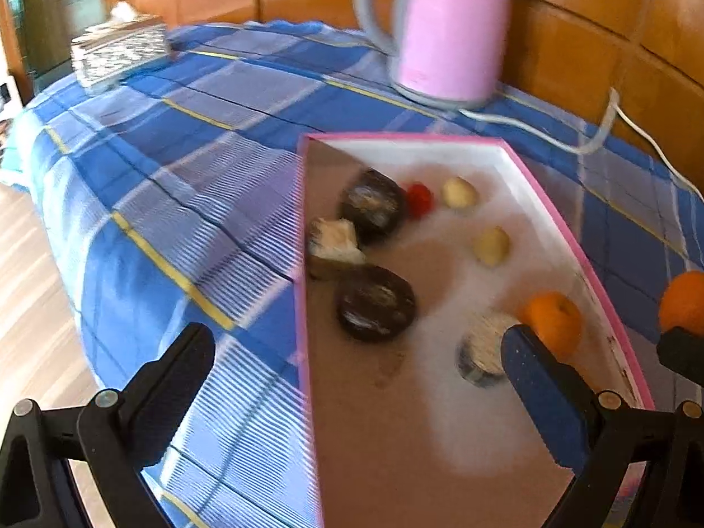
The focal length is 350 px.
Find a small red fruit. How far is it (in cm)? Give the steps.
Pixel: (418, 192)
Edge pixels: (417, 182), (423, 217)
Size in pixels = sqrt((423 - 417)^2 + (217 - 182)^2) = 36 px
Actual size ≈ 2.5 cm
Depth = focal length * actual size / size in pixels = 350 * 2.5 / 36 = 24.3 cm
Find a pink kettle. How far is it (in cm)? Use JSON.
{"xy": [449, 6], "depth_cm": 31.3}
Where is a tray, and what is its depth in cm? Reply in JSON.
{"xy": [556, 215], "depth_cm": 23.1}
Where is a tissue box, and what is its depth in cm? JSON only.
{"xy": [119, 49], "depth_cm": 41.1}
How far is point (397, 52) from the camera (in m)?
0.381
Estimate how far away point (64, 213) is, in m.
0.251
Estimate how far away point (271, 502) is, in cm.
12.9
